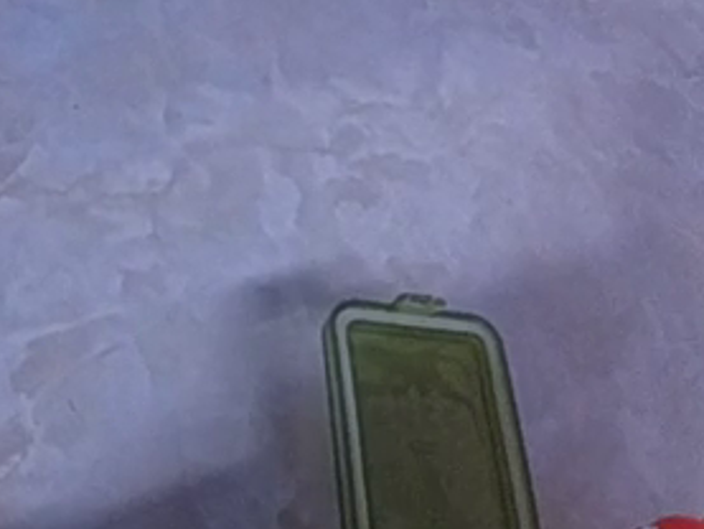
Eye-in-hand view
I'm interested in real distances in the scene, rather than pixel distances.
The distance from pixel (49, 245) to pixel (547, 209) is 4 inches.
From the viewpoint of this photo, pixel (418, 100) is 7 inches away.
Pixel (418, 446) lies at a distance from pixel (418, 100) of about 3 inches.
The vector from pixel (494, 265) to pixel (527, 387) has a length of 1 inch.
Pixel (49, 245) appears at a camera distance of 5 inches.
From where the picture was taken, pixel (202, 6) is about 7 inches away.
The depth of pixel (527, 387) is 6 inches.
